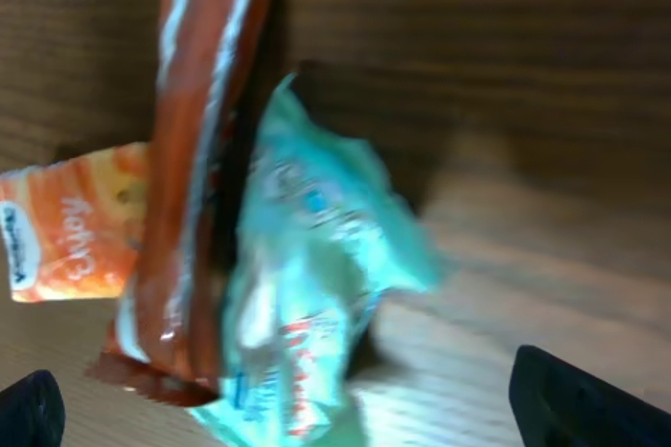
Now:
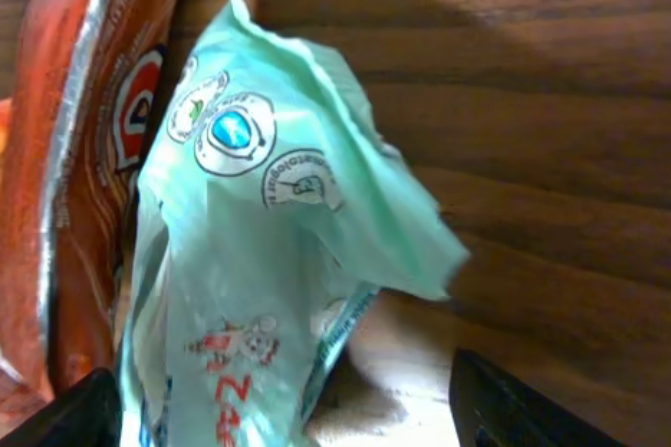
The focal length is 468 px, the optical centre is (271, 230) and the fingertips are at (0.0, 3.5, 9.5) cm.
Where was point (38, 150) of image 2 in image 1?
[177, 198]
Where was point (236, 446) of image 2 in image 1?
[305, 394]
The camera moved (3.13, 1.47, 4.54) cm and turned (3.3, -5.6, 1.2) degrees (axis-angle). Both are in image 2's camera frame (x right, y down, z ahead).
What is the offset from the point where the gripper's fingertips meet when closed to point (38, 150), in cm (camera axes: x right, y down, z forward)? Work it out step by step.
Same point in image 1: (177, 198)
Lens distortion: small
Without the rotation = (177, 198) rotated by (-3.3, 5.6, -1.2) degrees = (224, 227)
Disparity in x = 224 - 38 = 186 px
Pixels from centre = 224 - 271 = -47 px
Depth = (focal length * move right - pixels from centre * move ahead) / disparity = (468 * 3.13 - (-47) * 4.54) / 186 = (1464.84 - (-213.38)) / 186 = 1678.22 / 186 = 9.0 cm
Right of the camera = (x - centre x) * depth / focal length = (38 - 271) * 9.0 / 468 = -4.5 cm
Down from the camera = (y - centre y) * depth / focal length = (150 - 230) * 9.0 / 468 = -1.5 cm
From the fingertips = (right, down, depth) - fingertips = (-4.5, -1.5, 9.0) - (0.0, 3.5, 9.5) = (-4.5, -5.0, -0.5) cm
Would the fingertips close on that exact spot? no
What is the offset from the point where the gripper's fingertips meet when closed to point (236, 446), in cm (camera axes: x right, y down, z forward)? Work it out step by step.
Same point in image 1: (305, 394)
Lens distortion: small
Without the rotation = (305, 394) rotated by (-3.3, 5.6, -1.2) degrees = (357, 426)
Disparity in x = 357 - 236 = 121 px
Pixels from centre = 357 - 271 = 86 px
Depth = (focal length * move right - pixels from centre * move ahead) / disparity = (468 * 3.13 - 86 * 4.54) / 121 = (1464.84 - 390.44) / 121 = 1074.4 / 121 = 8.9 cm
Right of the camera = (x - centre x) * depth / focal length = (236 - 271) * 8.9 / 468 = -0.7 cm
Down from the camera = (y - centre y) * depth / focal length = (446 - 230) * 8.9 / 468 = 4.1 cm
From the fingertips = (right, down, depth) - fingertips = (-0.7, 4.1, 8.9) - (0.0, 3.5, 9.5) = (-0.7, 0.6, -0.6) cm
Would the fingertips close on that exact spot? yes
